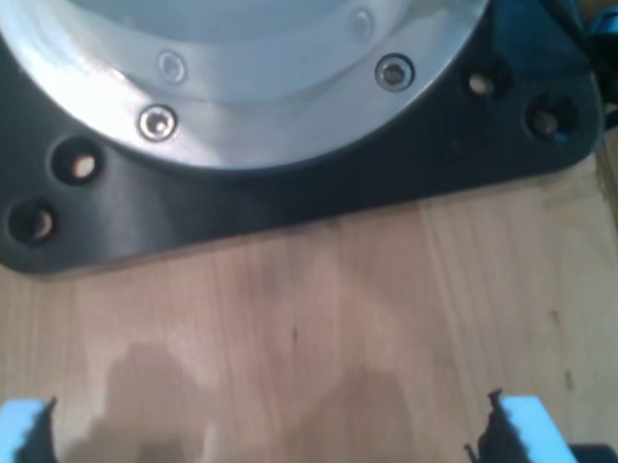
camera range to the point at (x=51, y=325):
17.5 cm
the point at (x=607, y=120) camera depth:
18.0 cm
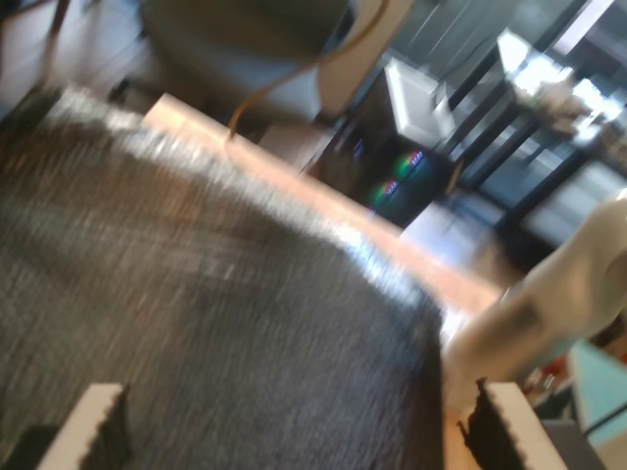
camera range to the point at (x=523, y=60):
201.0 cm
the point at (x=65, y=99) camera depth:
60.5 cm
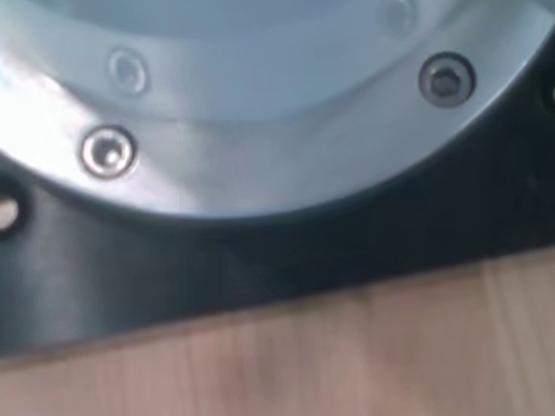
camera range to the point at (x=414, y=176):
16.1 cm
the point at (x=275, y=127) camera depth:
14.1 cm
